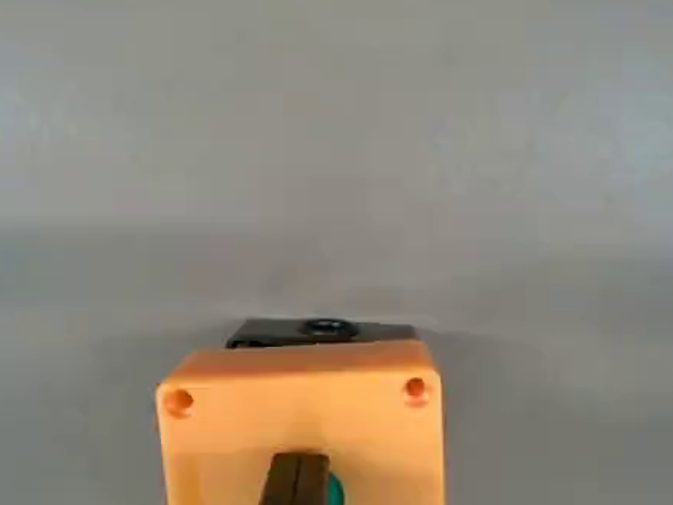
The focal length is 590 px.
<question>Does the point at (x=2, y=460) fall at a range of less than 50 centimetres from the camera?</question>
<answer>Yes.</answer>
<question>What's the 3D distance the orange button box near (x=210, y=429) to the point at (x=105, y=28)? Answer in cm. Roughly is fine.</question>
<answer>16 centimetres.</answer>
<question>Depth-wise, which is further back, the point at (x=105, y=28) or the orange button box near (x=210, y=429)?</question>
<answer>The point at (x=105, y=28).</answer>
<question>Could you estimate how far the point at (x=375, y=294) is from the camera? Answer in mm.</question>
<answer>232 millimetres.</answer>
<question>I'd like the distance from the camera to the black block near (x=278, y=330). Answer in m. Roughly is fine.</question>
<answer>0.22 metres.</answer>
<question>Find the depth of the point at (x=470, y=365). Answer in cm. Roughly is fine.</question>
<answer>23 centimetres.</answer>
